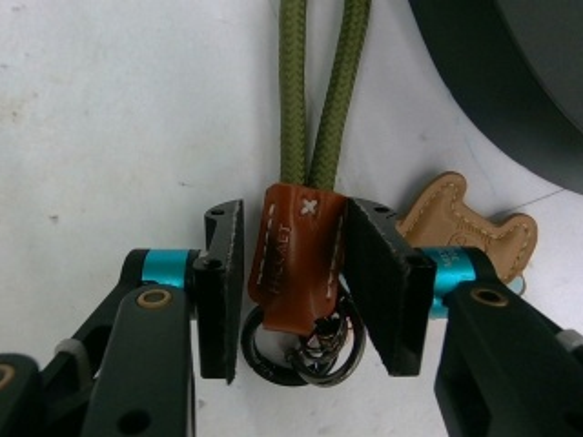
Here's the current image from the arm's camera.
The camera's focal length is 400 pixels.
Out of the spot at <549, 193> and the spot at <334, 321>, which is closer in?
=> spot at <334, 321>
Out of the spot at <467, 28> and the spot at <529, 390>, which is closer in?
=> spot at <529, 390>
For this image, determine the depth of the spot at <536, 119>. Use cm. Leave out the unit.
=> 10
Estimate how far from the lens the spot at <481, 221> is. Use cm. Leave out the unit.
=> 12
